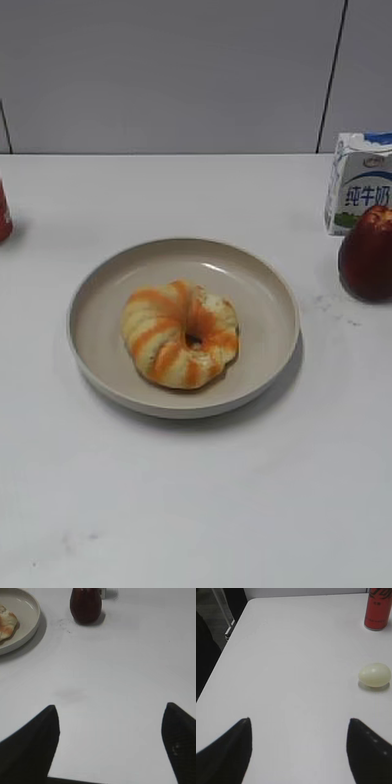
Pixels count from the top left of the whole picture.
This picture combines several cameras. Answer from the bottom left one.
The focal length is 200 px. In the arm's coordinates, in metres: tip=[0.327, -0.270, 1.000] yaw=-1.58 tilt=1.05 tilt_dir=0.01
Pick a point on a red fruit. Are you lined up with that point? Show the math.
Red fruit: pixel (85, 605)
Going straight down, the gripper lands at: (114, 782)
Gap right in the picture ≈ -0.057 m
Gap up in the picture ≈ 0.343 m
Picture right, in the arm's axes = (cos(yaw), sin(yaw)) = (cos(-1.58), sin(-1.58)) = (-0.009, -1.000)
Picture up, in the arm's axes = (-sin(yaw), cos(yaw)) = (1.000, -0.009)
Move = gap right × picture right + gap up × picture up = -0.057 × (-0.009, -1.000) + 0.343 × (1.000, -0.009) = (0.344, 0.054) m
Goal = tip + move = (0.327, -0.270) + (0.344, 0.054) = (0.671, -0.216) m
Length of the move = √(0.344² + 0.054²) = 0.348 m
Lined up (within 0.02 m)? 0.348 ≥ 0.02, so no
